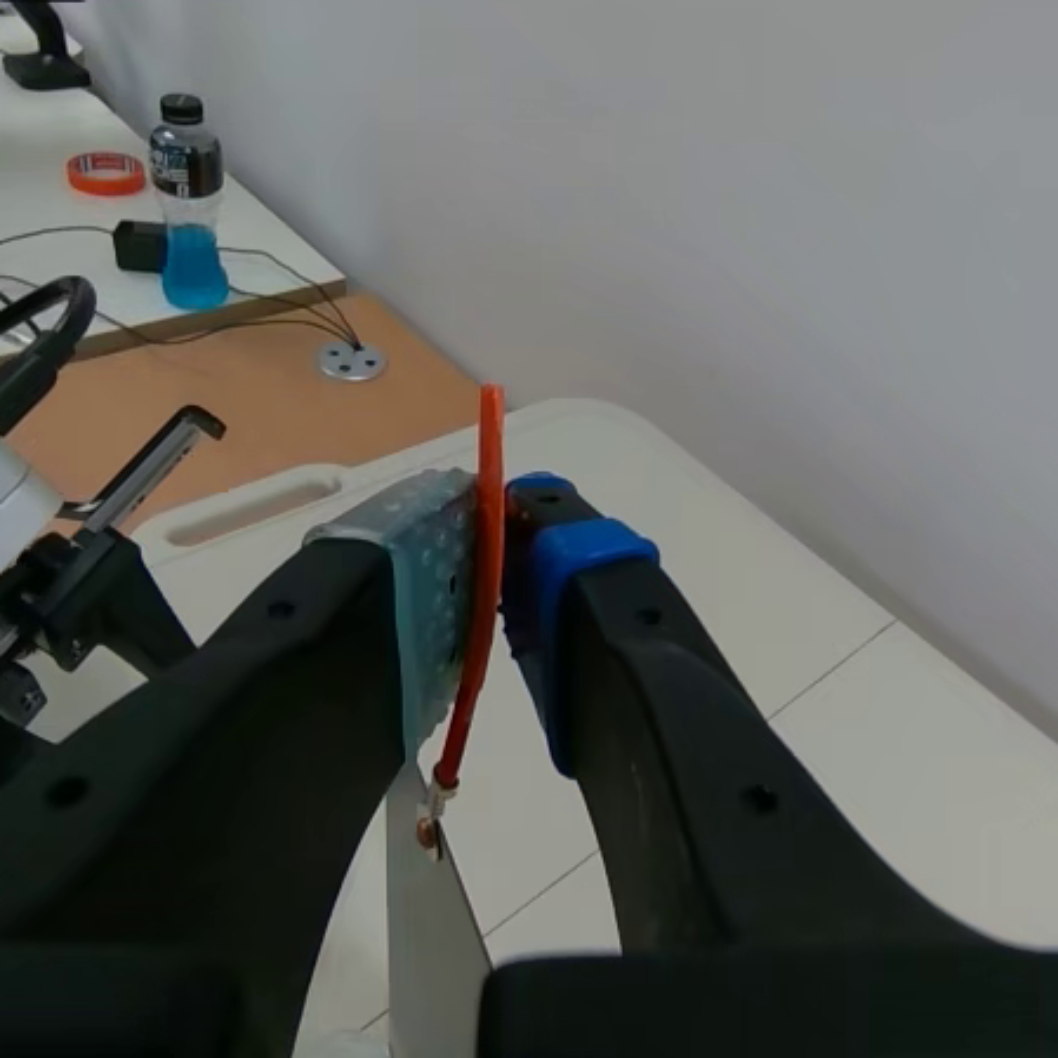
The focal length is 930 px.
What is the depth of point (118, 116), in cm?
146.0
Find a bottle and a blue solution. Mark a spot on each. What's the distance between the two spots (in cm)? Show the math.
Bottle: at (182, 144), depth ~ 89.9 cm
Blue solution: at (194, 279), depth ~ 100.1 cm
Offset in the image plane ~ 11.4 cm
Depth offset = 100.1 - 89.9 = 10.2 cm
Total distance = sqrt(offset in the image plane**2 + depth offset**2) = sqrt(11.4**2 + 10.2**2) = 15.3 cm
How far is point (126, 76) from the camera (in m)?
1.412
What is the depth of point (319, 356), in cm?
100.3
